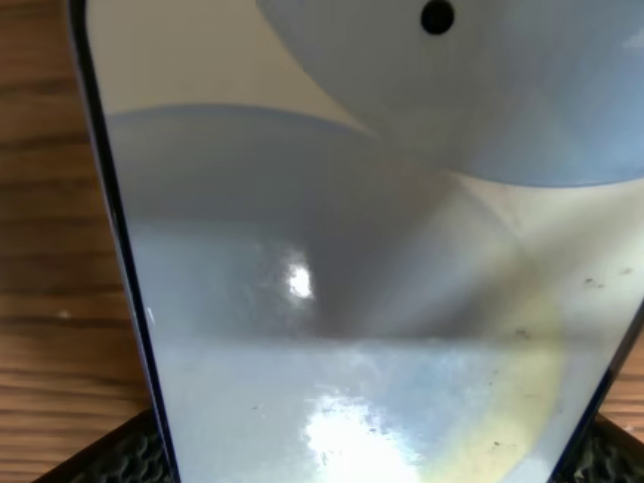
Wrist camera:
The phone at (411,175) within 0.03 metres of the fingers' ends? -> no
